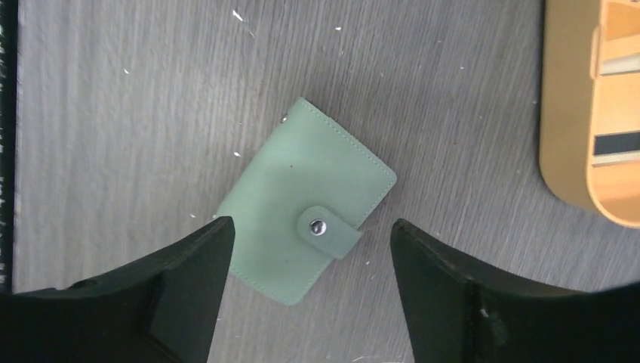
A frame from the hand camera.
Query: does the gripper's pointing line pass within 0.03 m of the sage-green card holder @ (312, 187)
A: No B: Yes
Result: B
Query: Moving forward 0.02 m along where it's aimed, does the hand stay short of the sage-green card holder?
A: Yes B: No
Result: A
